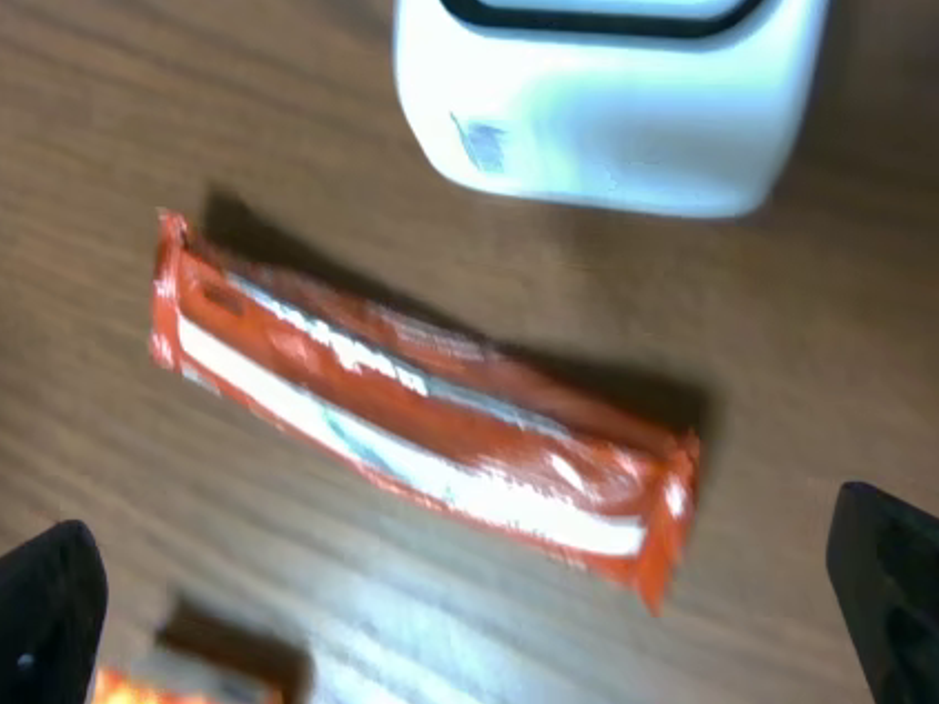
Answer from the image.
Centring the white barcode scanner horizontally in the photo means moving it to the left.
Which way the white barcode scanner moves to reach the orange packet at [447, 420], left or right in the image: left.
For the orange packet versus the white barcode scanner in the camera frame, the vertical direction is down.
